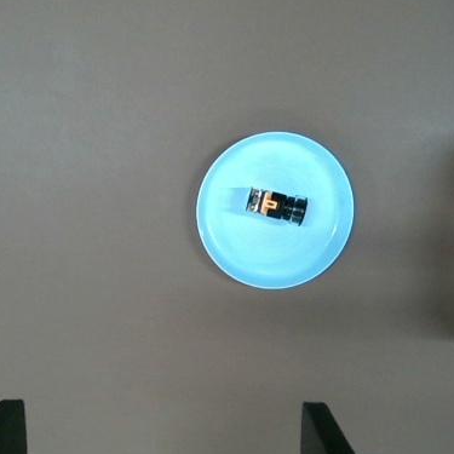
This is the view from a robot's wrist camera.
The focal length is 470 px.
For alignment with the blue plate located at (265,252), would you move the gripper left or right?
Right.
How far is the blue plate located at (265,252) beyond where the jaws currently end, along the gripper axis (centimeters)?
Approximately 41.7cm.
